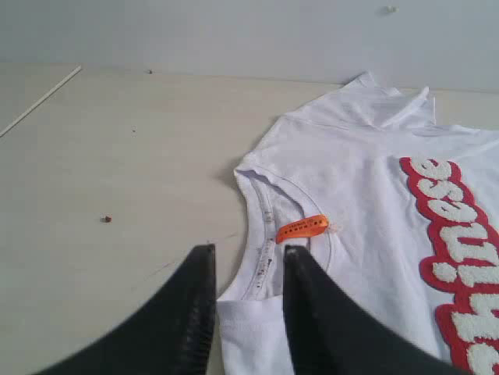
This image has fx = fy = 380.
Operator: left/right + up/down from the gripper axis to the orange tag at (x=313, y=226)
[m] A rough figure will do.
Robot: 0.06 m right / 0.10 m down
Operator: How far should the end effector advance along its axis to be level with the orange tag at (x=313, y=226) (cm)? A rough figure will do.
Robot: 21 cm
